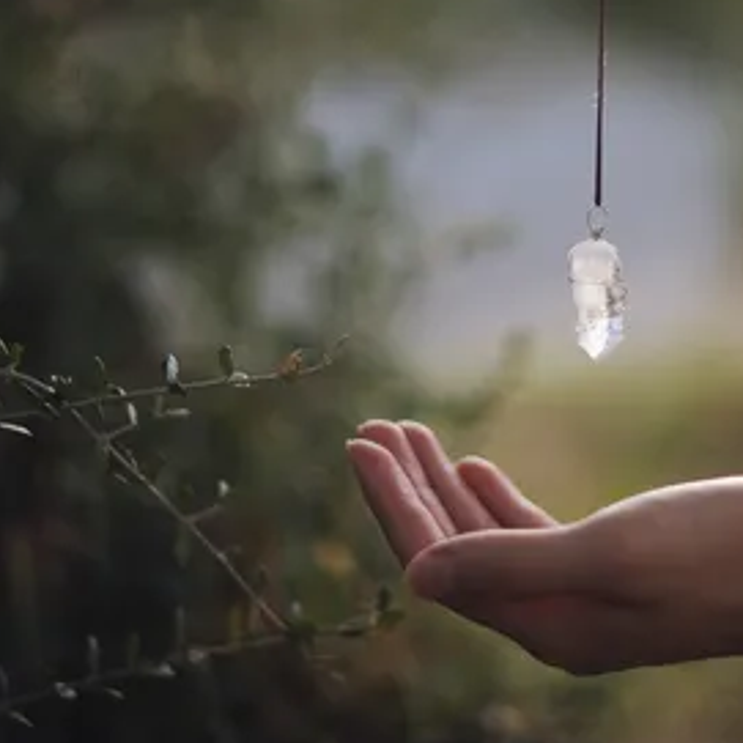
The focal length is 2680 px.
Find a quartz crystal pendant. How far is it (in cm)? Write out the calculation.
Position in the image: (596, 294)
Opposite edges: (596, 234), (601, 357)
Span in pixels = √((601 − 596)² + (357 − 234)²) = 123 px
Actual span ≈ 4.1 cm
Distance = focal length × actual span ÷ span in pixels = 2680 × 4.1 ÷ 123 = 89.3 cm
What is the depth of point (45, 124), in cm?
116.5
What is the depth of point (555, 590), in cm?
81.2
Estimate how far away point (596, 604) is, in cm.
82.3
